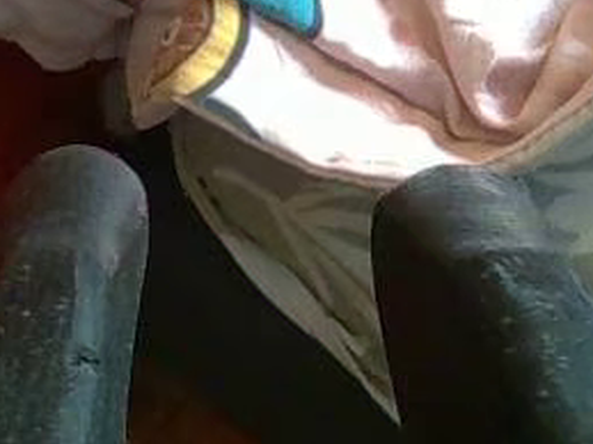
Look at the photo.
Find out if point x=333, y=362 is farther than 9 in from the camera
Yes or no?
yes
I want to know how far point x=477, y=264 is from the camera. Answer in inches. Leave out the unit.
3.2
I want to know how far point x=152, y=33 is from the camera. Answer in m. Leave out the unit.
0.381
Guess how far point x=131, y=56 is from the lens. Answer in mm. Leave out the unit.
393
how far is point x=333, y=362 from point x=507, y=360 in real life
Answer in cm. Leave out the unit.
42.3
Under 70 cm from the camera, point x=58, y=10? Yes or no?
yes
